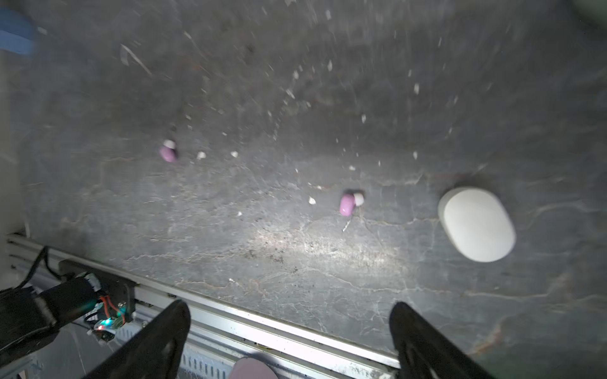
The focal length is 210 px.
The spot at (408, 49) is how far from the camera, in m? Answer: Roughly 0.197 metres from the viewpoint.
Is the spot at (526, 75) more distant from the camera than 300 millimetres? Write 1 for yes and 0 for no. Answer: 0
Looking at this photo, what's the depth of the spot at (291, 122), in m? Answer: The spot at (291, 122) sits about 0.241 metres away.
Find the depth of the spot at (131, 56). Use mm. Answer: 307 millimetres.
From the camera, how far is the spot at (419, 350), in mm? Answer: About 74 millimetres.
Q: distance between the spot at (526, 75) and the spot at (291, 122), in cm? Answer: About 20.4 centimetres apart.
